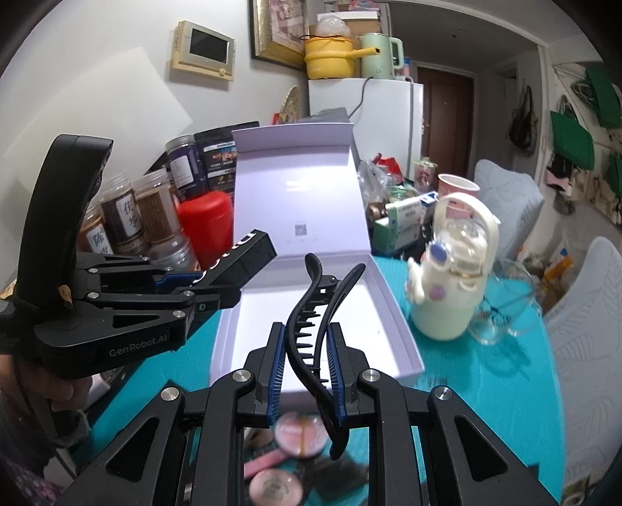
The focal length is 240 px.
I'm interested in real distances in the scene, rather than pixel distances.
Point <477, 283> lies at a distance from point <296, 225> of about 28.1 cm.
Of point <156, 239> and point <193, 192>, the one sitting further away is point <193, 192>.
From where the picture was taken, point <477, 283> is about 22.3 cm away.
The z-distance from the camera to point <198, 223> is 34.8 cm.
